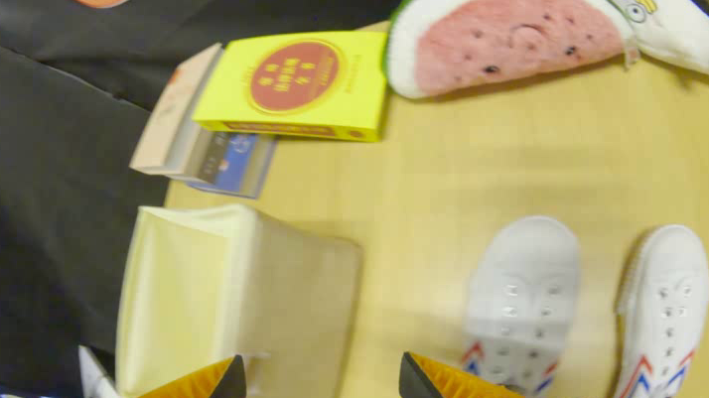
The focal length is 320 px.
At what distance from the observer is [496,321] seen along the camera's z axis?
240 mm

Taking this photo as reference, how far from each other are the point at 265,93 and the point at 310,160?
120mm

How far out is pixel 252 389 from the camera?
0.18 meters

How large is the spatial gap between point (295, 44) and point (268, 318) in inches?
16.08

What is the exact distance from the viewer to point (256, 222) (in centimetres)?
20.0

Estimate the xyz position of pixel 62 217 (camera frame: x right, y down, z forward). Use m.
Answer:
(-0.856, 0.042, 0.643)

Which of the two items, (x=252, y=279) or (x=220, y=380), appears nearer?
(x=220, y=380)

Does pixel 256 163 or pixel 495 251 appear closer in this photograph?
pixel 495 251

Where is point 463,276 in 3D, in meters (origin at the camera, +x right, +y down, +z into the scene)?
(0.100, 0.079, 0.273)

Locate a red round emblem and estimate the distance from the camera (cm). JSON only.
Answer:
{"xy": [299, 86], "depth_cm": 37.6}

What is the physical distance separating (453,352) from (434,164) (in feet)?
0.71

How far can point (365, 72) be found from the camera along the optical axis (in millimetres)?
360

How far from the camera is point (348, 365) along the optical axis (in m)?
0.28

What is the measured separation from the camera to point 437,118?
35.5cm

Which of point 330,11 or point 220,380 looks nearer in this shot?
point 220,380

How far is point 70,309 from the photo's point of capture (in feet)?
2.17

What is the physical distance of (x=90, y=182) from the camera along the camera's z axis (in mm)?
710
